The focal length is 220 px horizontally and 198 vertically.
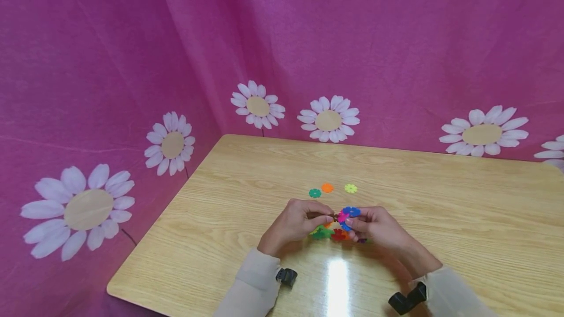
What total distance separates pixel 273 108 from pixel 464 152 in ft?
1.878

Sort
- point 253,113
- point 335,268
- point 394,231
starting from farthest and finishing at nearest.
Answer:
point 253,113 > point 335,268 > point 394,231

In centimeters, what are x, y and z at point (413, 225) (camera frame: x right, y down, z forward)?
(30.8, 17.0, 50.3)

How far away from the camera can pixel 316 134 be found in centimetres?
72.6

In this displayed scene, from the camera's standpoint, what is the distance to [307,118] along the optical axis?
68.1cm

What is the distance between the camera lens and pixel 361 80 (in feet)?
1.848

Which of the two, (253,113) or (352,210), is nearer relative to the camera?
(352,210)

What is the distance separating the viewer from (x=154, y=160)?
0.502 metres

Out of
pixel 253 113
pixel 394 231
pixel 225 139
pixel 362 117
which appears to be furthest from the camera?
pixel 225 139

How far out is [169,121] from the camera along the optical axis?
52.8cm

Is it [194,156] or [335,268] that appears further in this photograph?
[194,156]

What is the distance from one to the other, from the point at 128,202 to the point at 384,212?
1.691 feet

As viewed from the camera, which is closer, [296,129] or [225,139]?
[296,129]

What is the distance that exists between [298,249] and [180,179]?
389mm

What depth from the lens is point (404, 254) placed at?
374mm

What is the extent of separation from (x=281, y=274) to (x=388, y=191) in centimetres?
36.1

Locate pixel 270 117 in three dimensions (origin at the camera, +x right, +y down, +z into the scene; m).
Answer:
(-0.025, -0.150, 0.732)

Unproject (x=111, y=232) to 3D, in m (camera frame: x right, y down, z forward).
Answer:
(-0.328, 0.160, 0.433)

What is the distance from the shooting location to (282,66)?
55.7 centimetres

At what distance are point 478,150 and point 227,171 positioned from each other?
0.724 meters

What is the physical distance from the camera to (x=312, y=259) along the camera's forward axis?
1.531 feet

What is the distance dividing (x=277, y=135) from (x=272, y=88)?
19.9cm

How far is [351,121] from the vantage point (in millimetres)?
659
